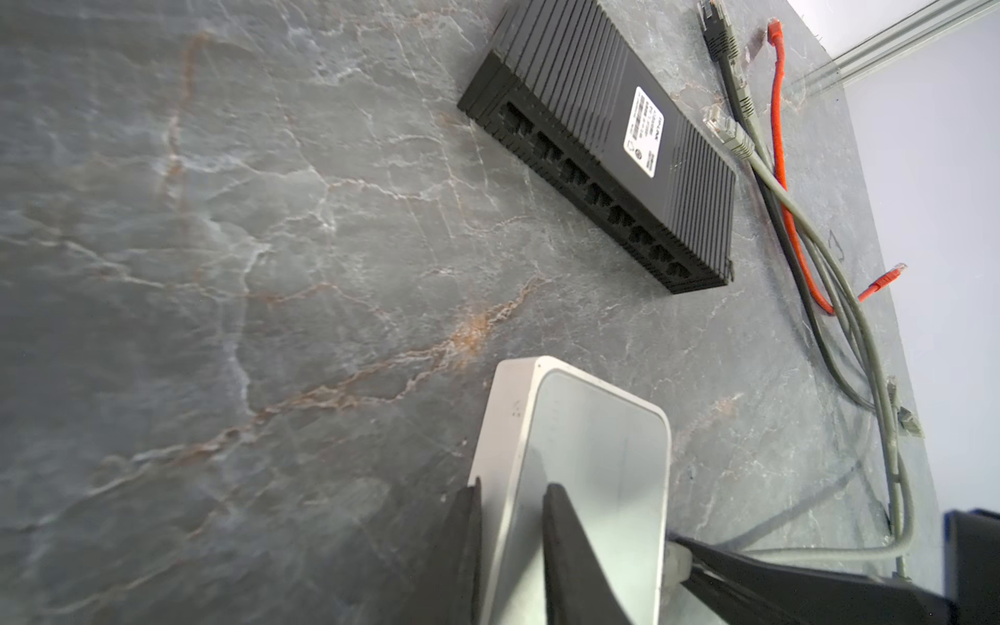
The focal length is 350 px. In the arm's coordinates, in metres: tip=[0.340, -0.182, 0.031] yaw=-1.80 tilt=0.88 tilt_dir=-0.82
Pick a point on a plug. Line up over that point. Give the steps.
Plug: pixel (678, 563)
Going straight down, the gripper lands at: (503, 511)
Gap right in the image ~ 0.091 m
Gap up in the image ~ -0.034 m
Image right, in the arm's axes = (cos(yaw), sin(yaw)) = (cos(-1.80), sin(-1.80)) = (-0.227, -0.974)
Image up, in the arm's axes = (-sin(yaw), cos(yaw)) = (0.974, -0.227)
Move = gap right * image right + gap up * image up = 0.091 * (-0.227, -0.974) + (-0.034) * (0.974, -0.227) = (-0.054, -0.081) m
New position = tip + move = (0.340, -0.182) + (-0.054, -0.081) = (0.286, -0.263) m
Distance to move = sqrt((-0.054)**2 + (-0.081)**2) = 0.097 m
Lined up already (within 0.02 m)? 0.097 >= 0.02, so no
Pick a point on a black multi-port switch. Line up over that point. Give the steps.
Black multi-port switch: pixel (600, 147)
Going straight down, the gripper lands at: (503, 511)
Gap right in the image ~ 0.036 m
Gap up in the image ~ 0.112 m
Image right, in the arm's axes = (cos(yaw), sin(yaw)) = (cos(-1.80), sin(-1.80)) = (-0.227, -0.974)
Image up, in the arm's axes = (-sin(yaw), cos(yaw)) = (0.974, -0.227)
Move = gap right * image right + gap up * image up = 0.036 * (-0.227, -0.974) + 0.112 * (0.974, -0.227) = (0.101, -0.060) m
New position = tip + move = (0.340, -0.182) + (0.101, -0.060) = (0.441, -0.242) m
Distance to move = sqrt(0.101**2 + (-0.060)**2) = 0.117 m
Lined up already (within 0.02 m)? 0.117 >= 0.02, so no
